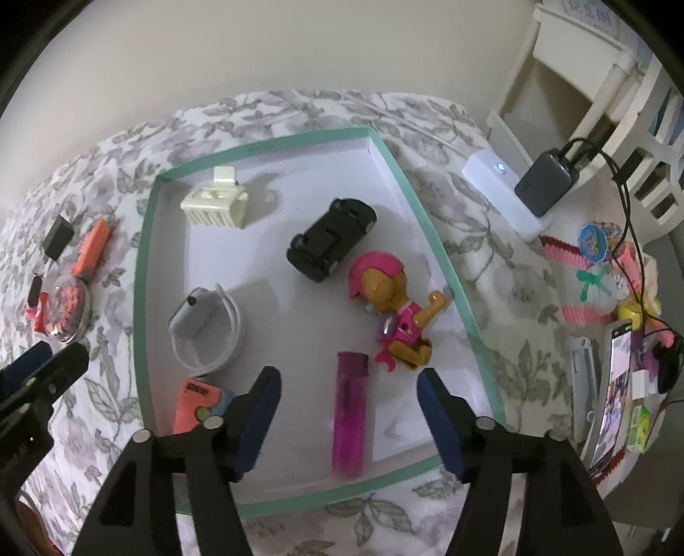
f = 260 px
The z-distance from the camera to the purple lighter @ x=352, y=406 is 16.0 cm.
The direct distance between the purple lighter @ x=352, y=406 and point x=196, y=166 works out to 26.5 cm.
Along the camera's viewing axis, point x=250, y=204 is 22.2 cm out.
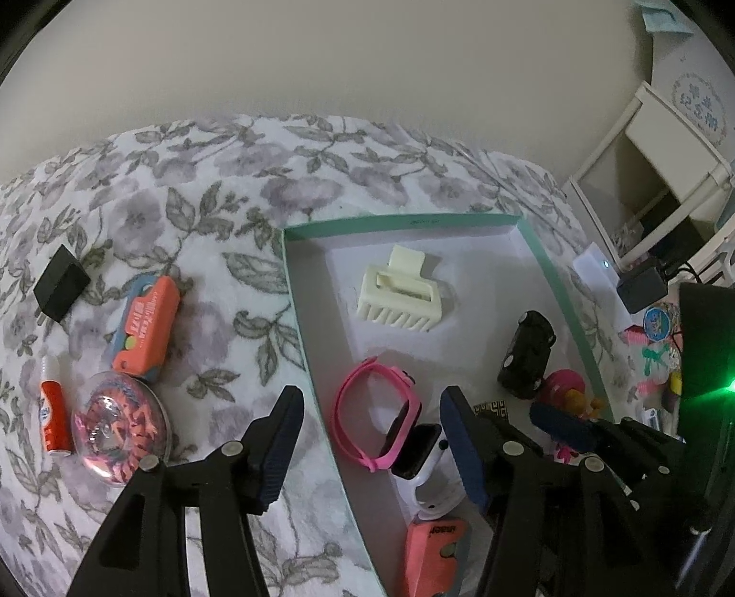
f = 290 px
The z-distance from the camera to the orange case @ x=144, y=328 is 14.8 cm.
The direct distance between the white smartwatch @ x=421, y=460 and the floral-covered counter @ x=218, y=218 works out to 23.5 cm.
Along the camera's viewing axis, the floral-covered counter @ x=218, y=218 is 22.2 cm out.
